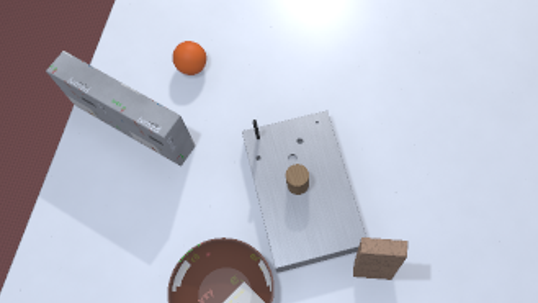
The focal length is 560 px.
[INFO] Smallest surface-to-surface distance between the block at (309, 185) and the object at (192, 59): 3.9 in
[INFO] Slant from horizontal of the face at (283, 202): 1°
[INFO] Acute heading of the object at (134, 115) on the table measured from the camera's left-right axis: 32°
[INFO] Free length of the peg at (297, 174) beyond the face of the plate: 1.1 in
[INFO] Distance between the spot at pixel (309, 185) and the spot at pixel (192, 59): 8.1 in
